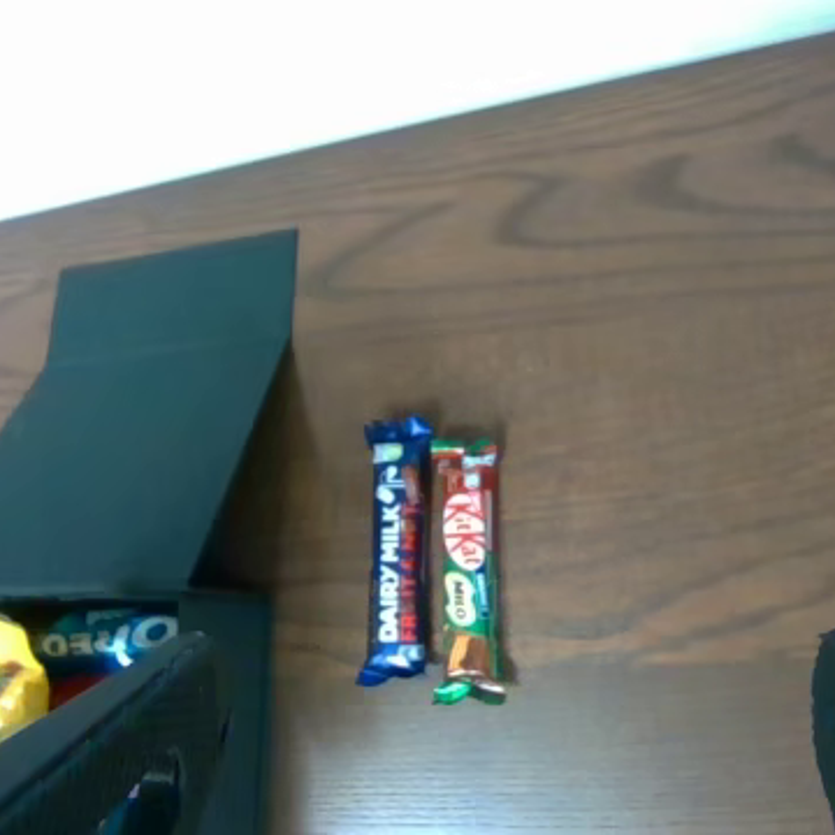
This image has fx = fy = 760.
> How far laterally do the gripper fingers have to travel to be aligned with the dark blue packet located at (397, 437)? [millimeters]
left by 64
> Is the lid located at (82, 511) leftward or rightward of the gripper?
left
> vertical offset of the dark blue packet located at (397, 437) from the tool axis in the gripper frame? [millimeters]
down by 120
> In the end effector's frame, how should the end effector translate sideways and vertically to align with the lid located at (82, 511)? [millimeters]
left by 245, then down by 158
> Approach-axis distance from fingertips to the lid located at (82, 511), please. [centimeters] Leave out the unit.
29.4
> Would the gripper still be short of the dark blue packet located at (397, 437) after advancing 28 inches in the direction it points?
Nope
